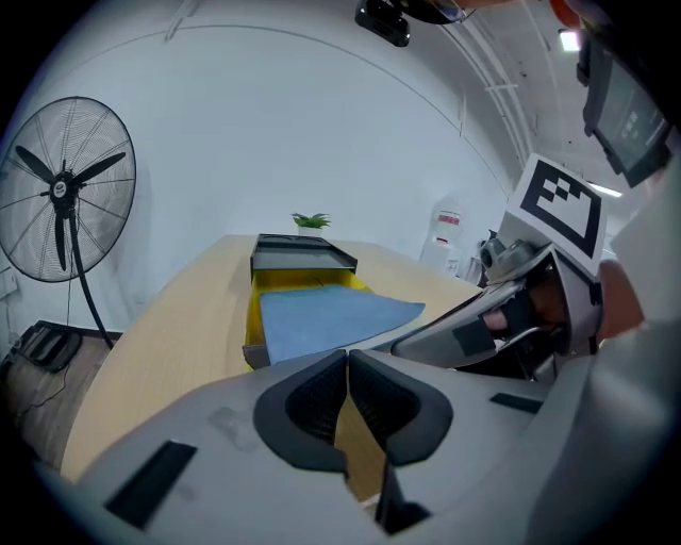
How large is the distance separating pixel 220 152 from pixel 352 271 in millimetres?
908

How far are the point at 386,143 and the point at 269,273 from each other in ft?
3.88

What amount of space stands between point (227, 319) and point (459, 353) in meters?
0.27

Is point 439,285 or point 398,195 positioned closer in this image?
point 439,285

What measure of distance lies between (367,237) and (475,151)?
6.256 ft

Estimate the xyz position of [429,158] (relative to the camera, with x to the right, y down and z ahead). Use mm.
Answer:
(733, -987, 1124)

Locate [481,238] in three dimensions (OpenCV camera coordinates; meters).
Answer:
(2.194, -0.532, 2.095)

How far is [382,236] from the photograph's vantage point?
1.20m

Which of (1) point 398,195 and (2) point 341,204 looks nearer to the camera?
(2) point 341,204

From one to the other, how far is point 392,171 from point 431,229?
2.259ft

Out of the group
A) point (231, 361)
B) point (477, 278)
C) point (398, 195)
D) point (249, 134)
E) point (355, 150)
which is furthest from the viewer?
point (477, 278)

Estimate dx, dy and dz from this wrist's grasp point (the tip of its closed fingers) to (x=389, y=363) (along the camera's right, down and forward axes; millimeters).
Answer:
(17, -3, -29)

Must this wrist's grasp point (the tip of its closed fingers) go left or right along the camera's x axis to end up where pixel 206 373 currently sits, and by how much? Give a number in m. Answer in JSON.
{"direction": "left", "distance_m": 0.149}

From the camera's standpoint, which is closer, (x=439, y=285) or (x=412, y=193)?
(x=439, y=285)

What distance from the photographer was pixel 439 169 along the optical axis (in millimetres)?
1223

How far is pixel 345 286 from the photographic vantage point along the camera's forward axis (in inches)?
12.82

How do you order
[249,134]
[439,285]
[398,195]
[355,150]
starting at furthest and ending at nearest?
[398,195], [355,150], [249,134], [439,285]

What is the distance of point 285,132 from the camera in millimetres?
673

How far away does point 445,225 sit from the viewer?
1.28 meters

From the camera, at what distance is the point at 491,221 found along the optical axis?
2.11 m

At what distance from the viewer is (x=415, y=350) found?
0.347 ft

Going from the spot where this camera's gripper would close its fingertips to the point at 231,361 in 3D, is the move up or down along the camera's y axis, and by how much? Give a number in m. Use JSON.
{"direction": "down", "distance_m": 0.046}

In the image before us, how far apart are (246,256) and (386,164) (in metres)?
1.07

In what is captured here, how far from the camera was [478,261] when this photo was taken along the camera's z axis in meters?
2.07

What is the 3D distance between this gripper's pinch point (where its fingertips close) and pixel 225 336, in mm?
178

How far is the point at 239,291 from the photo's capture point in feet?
0.92

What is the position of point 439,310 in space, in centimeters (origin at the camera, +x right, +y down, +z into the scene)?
(21.7, 8.7, 33.0)
